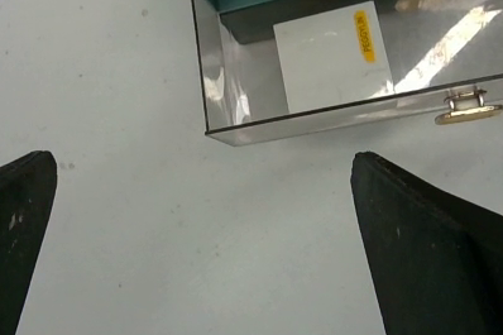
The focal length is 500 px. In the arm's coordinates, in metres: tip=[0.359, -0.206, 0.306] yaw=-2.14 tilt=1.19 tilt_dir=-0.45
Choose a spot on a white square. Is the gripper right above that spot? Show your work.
White square: pixel (334, 62)
Where the gripper would land: (320, 220)
Gap right in the image ≈ 0.028 m
Gap up in the image ≈ 0.105 m
Image right, in the arm's axes = (cos(yaw), sin(yaw)) = (cos(-2.14), sin(-2.14)) = (-0.539, -0.842)
Image up, in the arm's axes = (-sin(yaw), cos(yaw)) = (0.842, -0.539)
Move = gap right * image right + gap up * image up = 0.028 * (-0.539, -0.842) + 0.105 * (0.842, -0.539) = (0.073, -0.080) m
Target = tip + move = (0.359, -0.206) + (0.073, -0.080) = (0.432, -0.286) m
Length of the move = sqrt(0.073^2 + (-0.080)^2) = 0.108 m
Lined up (within 0.02 m)? 0.108 >= 0.02, so no
